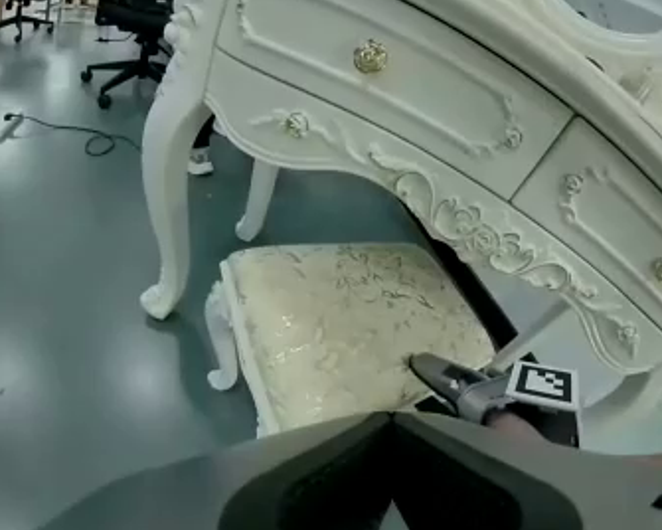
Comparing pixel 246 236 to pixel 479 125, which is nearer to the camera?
pixel 479 125

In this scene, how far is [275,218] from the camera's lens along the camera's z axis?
3.629 ft

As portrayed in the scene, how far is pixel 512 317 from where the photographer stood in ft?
3.297

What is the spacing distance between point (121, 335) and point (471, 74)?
2.760 feet

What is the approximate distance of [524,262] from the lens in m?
0.310

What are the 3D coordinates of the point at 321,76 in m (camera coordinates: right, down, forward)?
(-0.016, -0.191, 0.277)

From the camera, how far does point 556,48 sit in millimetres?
182

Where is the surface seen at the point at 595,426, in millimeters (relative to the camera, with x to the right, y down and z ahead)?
(506, 330, 402)

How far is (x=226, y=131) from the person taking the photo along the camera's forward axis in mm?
354

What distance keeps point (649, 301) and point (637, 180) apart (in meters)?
0.165

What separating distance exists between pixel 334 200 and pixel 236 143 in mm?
966

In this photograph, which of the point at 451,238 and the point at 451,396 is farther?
the point at 451,238

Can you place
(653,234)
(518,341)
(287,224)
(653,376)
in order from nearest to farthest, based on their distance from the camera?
(653,234)
(653,376)
(518,341)
(287,224)

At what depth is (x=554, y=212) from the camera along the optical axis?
0.891 ft

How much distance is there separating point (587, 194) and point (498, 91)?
0.149m

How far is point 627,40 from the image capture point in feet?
1.071

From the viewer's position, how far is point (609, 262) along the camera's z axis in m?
0.260

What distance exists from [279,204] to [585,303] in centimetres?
105.3

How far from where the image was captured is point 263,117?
322mm

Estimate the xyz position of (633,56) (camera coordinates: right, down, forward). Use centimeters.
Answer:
(57.8, -43.3, 33.0)

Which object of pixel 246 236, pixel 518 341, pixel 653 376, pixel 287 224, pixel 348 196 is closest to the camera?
pixel 653 376

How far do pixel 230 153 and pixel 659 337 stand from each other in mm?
1512
